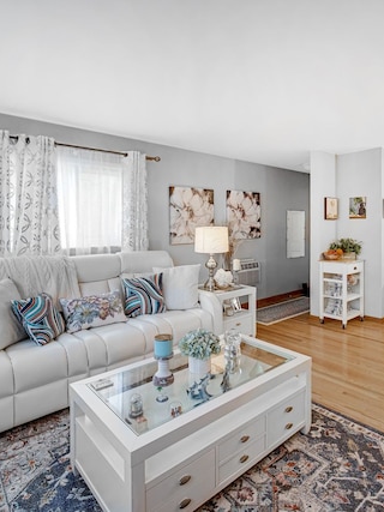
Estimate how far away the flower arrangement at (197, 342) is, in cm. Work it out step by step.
Endpoints: (178, 344), (221, 344)
Physical size ≈ 24.8 cm
Size in the image = 221 − 178 = 43 px
Focal length ≈ 340 px
Depth = focal length × physical size ÷ size in the image = 340 × 24.8 ÷ 43 = 196.1 cm
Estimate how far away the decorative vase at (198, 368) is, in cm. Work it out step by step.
Endpoints: (188, 367), (210, 367)
Physical size ≈ 13.1 cm
Size in the image = 210 − 188 = 22 px
Depth = focal length × physical size ÷ size in the image = 340 × 13.1 ÷ 22 = 202.5 cm
